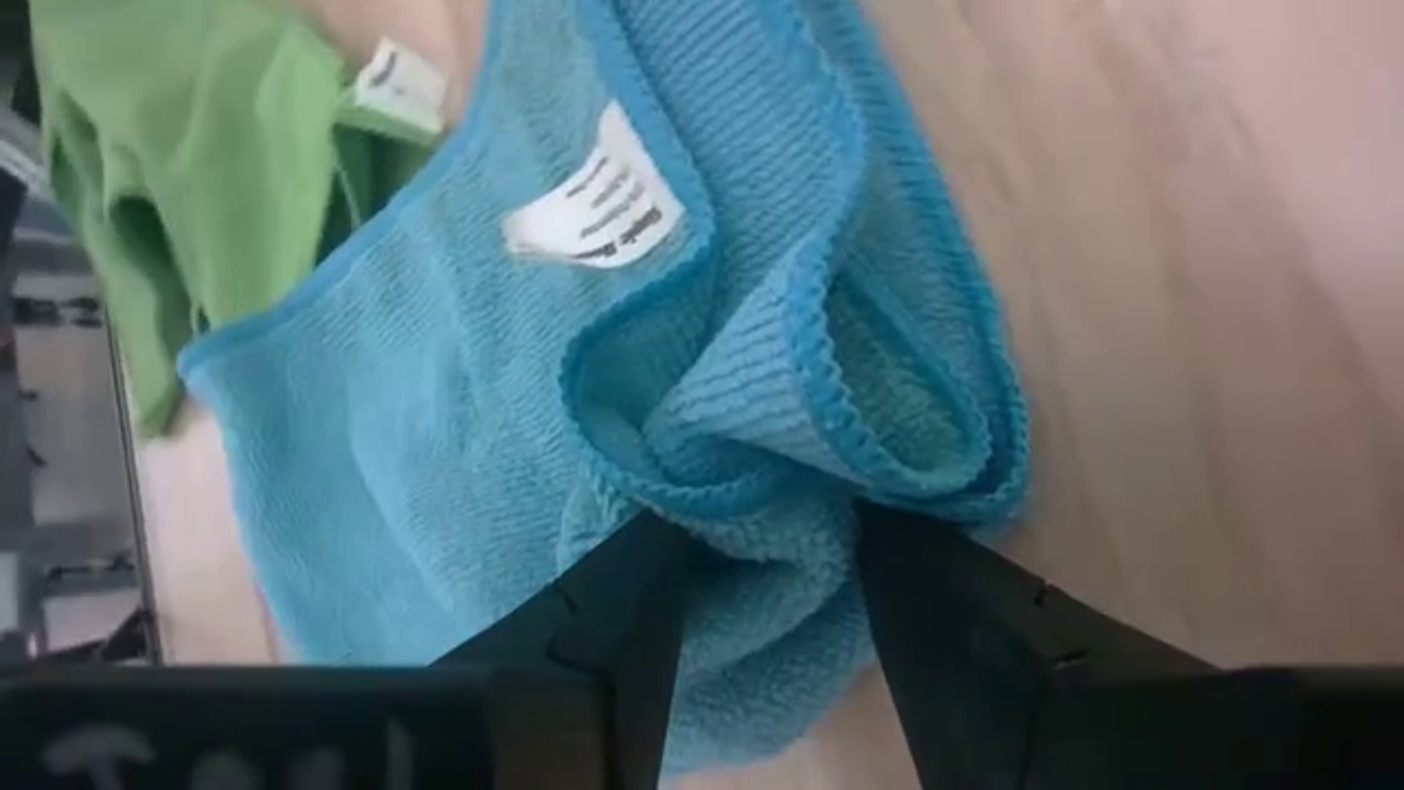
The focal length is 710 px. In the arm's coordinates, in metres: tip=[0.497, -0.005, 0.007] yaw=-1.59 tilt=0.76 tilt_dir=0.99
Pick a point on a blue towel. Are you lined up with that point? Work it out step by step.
Blue towel: at (646, 393)
Spot straight below the gripper: (773, 519)
Error right in the picture ≈ -0.019 m
Error up in the picture ≈ 0.020 m
Picture right, in the arm's axes = (cos(yaw), sin(yaw)) = (cos(-1.59), sin(-1.59)) = (-0.019, -1.000)
Picture up, in the arm's axes = (-sin(yaw), cos(yaw)) = (1.000, -0.019)
Move = error right × picture right + error up × picture up = -0.019 × (-0.019, -1.000) + 0.020 × (1.000, -0.019) = (0.020, 0.019) m
Goal = tip + move = (0.497, -0.005) + (0.020, 0.019) = (0.517, 0.014) m
Distance to move = √(0.020² + 0.019²) = 0.028 m
Lined up (within 0.02 m)? 0.028 ≥ 0.02, so no
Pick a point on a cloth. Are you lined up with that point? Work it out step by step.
Cloth: at (216, 178)
Spot straight below the gripper: (773, 519)
Error right in the picture ≈ -0.204 m
Error up in the picture ≈ 0.092 m
Picture right, in the arm's axes = (cos(yaw), sin(yaw)) = (cos(-1.59), sin(-1.59)) = (-0.019, -1.000)
Picture up, in the arm's axes = (-sin(yaw), cos(yaw)) = (1.000, -0.019)
Move = error right × picture right + error up × picture up = -0.204 × (-0.019, -1.000) + 0.092 × (1.000, -0.019) = (0.096, 0.202) m
Goal = tip + move = (0.497, -0.005) + (0.096, 0.202) = (0.593, 0.197) m
Distance to move = √(0.096² + 0.202²) = 0.224 m
Lined up (within 0.02 m)? 0.224 ≥ 0.02, so no
